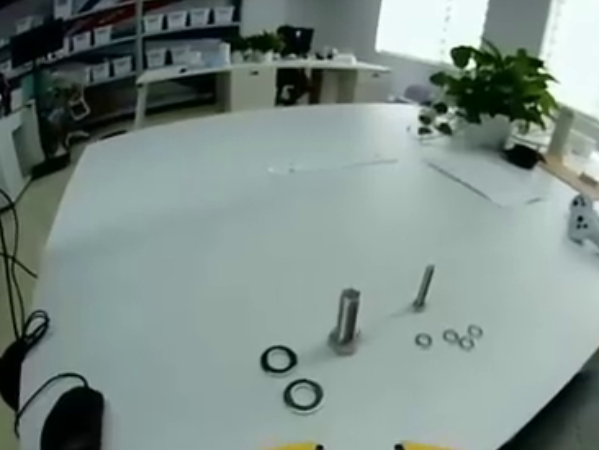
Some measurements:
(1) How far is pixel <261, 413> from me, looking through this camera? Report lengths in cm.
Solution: roughly 26.3 cm
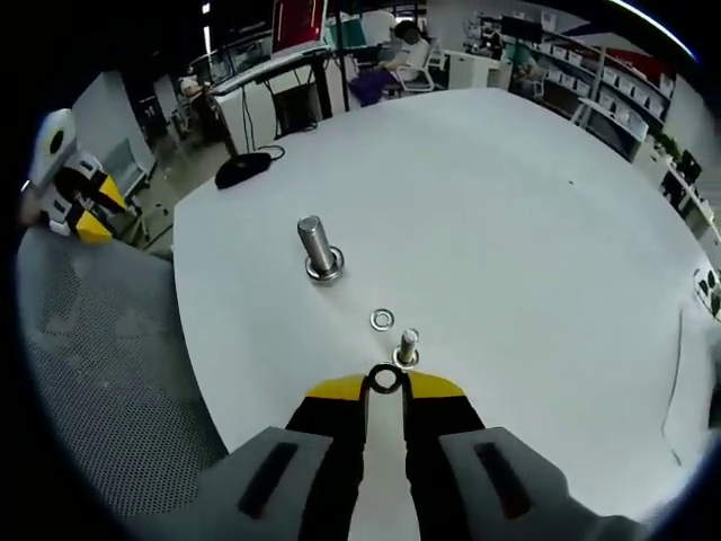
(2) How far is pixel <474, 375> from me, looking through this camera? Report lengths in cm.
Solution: roughly 16.2 cm
